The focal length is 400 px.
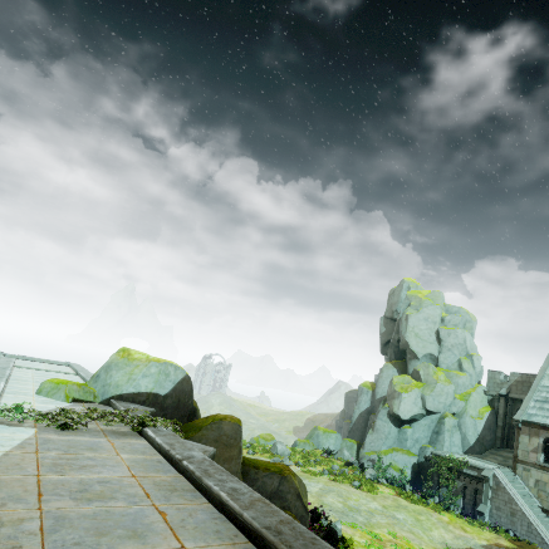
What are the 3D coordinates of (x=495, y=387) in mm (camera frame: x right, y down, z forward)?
(20928, 10857, 34982)

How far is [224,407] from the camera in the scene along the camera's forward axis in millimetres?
75641

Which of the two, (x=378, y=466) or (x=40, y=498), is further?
(x=378, y=466)

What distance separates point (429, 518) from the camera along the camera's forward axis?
23285 millimetres

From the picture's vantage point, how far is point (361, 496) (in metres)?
23.9

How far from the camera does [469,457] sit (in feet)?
99.1

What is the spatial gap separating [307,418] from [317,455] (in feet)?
147

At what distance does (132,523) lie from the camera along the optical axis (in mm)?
4641

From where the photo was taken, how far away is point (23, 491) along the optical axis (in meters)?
5.17

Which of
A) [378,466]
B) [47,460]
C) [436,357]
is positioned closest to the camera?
[47,460]

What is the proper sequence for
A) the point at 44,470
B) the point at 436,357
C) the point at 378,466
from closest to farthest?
1. the point at 44,470
2. the point at 378,466
3. the point at 436,357

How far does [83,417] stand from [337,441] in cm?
3199

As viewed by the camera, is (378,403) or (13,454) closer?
(13,454)

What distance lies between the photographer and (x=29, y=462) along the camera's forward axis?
6.36m

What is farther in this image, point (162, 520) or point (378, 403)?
point (378, 403)

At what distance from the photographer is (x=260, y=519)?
15.3 feet

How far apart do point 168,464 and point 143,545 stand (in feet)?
11.3

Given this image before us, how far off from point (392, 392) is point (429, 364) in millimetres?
4427

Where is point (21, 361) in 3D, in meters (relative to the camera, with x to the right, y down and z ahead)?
(-15.17, 5.56, 25.76)

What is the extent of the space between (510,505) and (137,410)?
26.7m

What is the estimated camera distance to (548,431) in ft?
85.2

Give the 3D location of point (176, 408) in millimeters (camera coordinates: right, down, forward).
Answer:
(-3446, 4933, 14366)

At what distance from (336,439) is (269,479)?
81.7 feet
